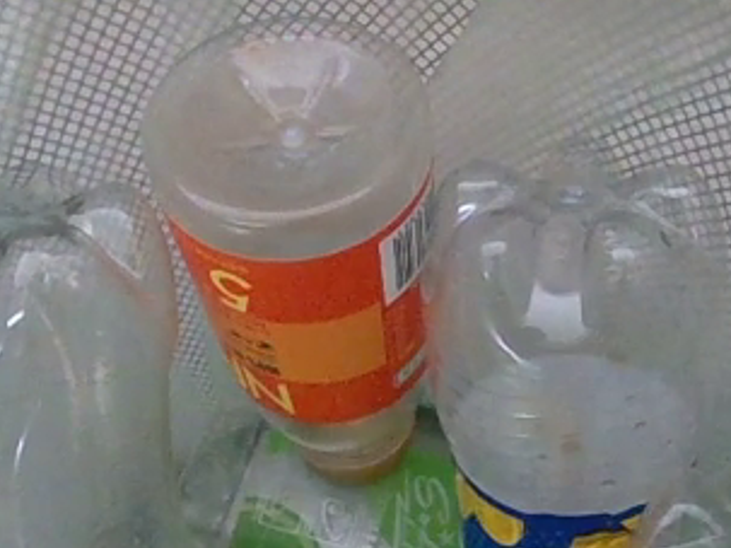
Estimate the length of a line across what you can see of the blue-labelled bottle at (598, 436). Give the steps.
Actual span ≈ 5.2 cm
Opposite edges: (453, 447), (696, 430)
Span in pixels = √((696 − 453)² + (447 − 430)²) = 244 px
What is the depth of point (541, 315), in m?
0.18
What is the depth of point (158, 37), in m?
0.19
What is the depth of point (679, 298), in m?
0.19
